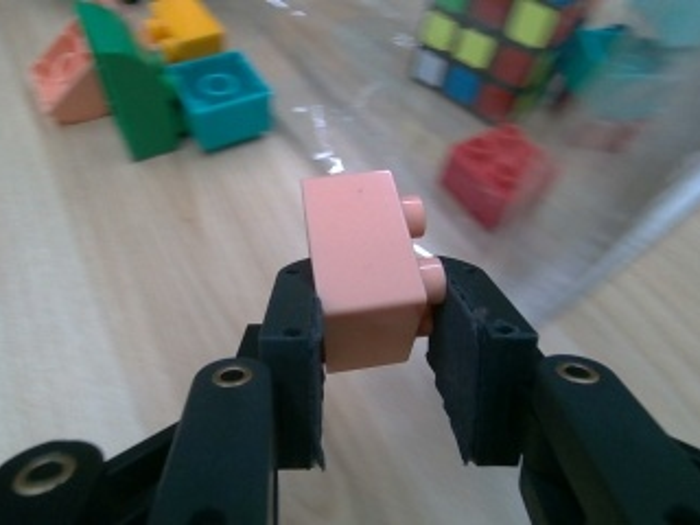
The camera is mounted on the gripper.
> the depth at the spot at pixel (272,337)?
The camera is 7.0 centimetres from the spot at pixel (272,337).
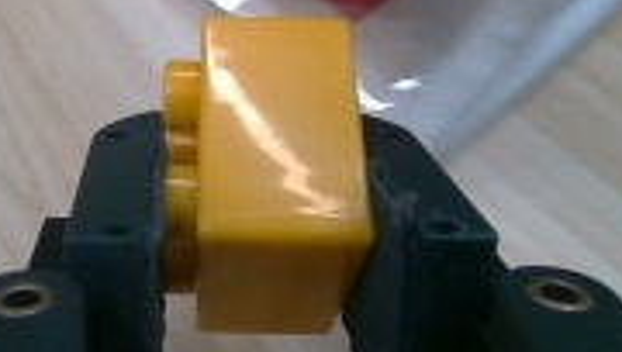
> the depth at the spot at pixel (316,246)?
The camera is 8.5 centimetres from the spot at pixel (316,246).
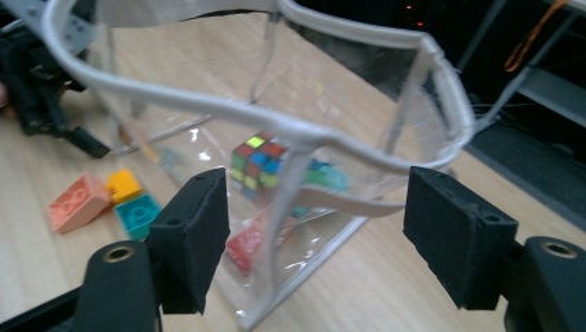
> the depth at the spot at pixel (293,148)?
The camera is 11.4 centimetres from the spot at pixel (293,148).
